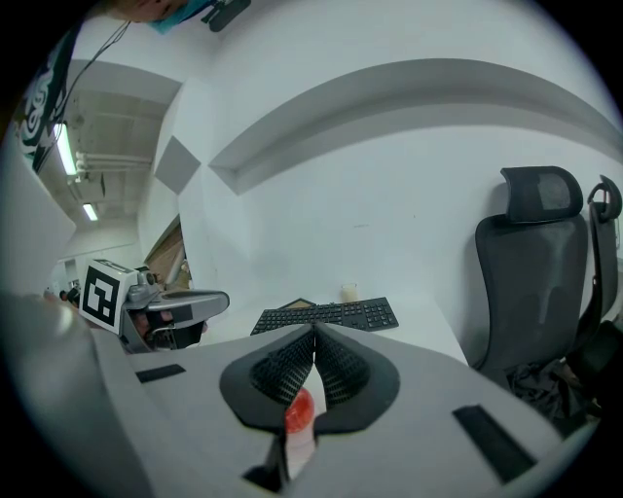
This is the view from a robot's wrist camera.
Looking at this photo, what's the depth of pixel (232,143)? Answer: 504 mm.
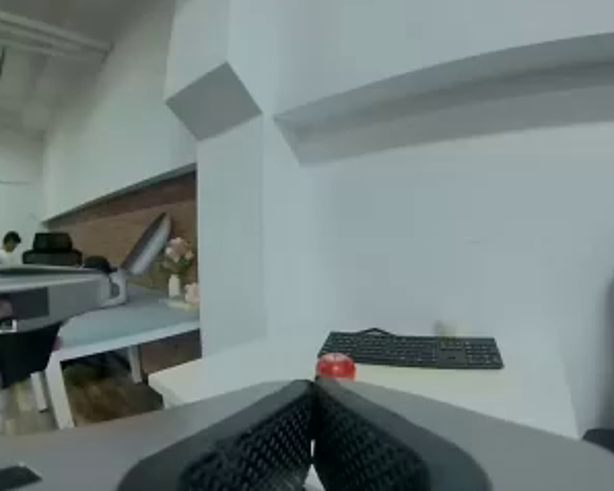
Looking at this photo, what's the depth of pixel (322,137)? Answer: 1110 mm.
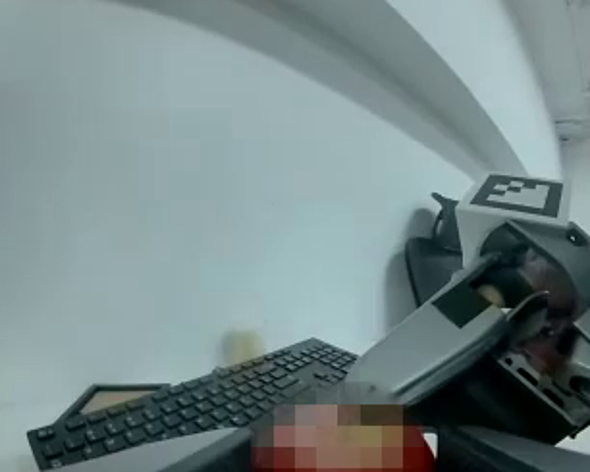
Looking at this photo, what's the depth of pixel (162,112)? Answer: 444 mm.
